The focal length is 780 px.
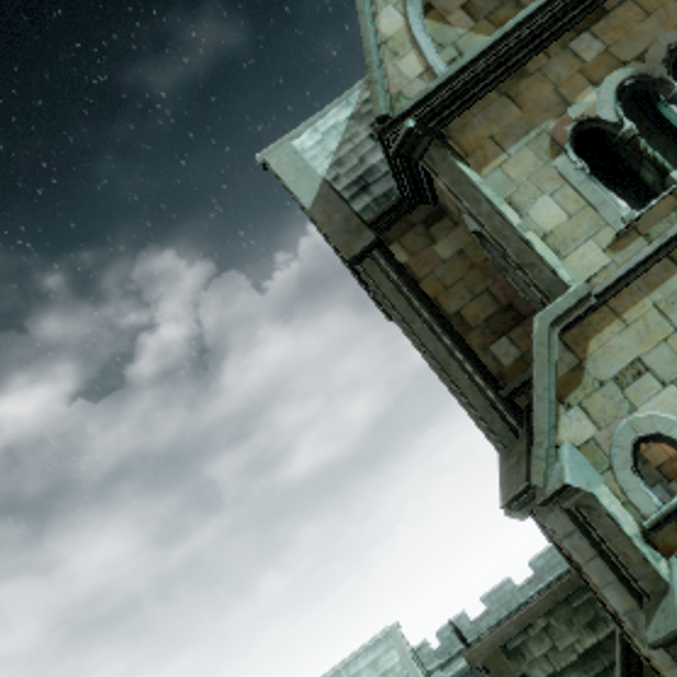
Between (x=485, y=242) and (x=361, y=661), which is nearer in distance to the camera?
(x=485, y=242)

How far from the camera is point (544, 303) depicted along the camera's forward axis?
1222 centimetres

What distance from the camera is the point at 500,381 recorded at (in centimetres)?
1393

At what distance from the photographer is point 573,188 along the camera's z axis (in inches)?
470

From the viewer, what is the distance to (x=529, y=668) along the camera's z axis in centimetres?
2115

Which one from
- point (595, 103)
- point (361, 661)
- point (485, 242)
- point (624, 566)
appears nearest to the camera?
point (624, 566)

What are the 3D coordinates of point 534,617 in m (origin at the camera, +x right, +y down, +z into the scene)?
(5.37, 7.51, 21.67)

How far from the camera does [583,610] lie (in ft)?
70.0

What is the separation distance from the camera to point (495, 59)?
12399 millimetres

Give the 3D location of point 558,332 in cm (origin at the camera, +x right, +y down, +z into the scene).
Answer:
(323, -13, 1139)

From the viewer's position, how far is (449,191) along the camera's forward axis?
1250cm

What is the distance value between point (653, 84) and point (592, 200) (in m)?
2.17

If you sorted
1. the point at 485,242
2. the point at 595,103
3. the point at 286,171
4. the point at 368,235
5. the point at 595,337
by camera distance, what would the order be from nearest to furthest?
the point at 595,337 → the point at 595,103 → the point at 485,242 → the point at 368,235 → the point at 286,171

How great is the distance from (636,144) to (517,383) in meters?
4.41

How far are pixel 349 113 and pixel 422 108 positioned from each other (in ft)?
17.7

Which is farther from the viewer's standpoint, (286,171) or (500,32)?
(286,171)

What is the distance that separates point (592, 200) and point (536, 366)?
9.13ft

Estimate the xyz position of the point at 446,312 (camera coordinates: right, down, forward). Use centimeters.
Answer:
(203, -52, 1444)

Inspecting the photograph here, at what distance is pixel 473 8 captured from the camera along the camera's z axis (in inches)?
513

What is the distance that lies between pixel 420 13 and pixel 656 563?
9.29m

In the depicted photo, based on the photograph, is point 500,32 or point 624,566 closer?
point 624,566

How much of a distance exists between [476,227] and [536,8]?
3.62 meters

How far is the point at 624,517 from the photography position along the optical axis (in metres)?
10.7
